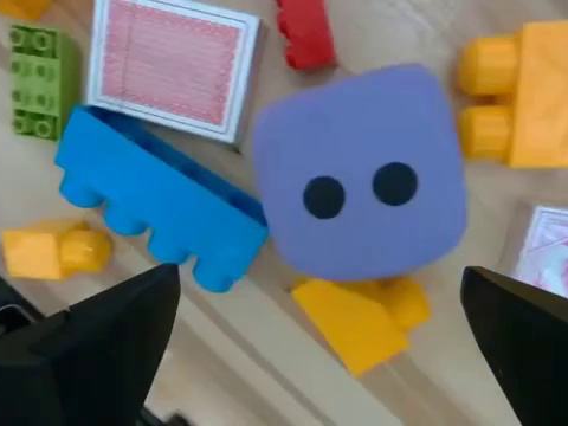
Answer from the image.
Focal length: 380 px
how far away is the point at 285,333 from the camera in this shot
A rough figure will do.
0.26 m

Which is nearest the camera out of the point at 510,33 and the point at 556,387?
the point at 556,387

i need the depth for the point at 489,251
A rough figure will do.
0.22 m

Is the point at 441,201 in front of the point at 542,85, as seen from the camera?
yes

What's the camera depth reading for the point at 56,178? A rough figure will do.
0.26 m

Estimate how far the point at 56,178 lies from the point at 285,333 in the physical scene. A rough figure will do.
0.19 m

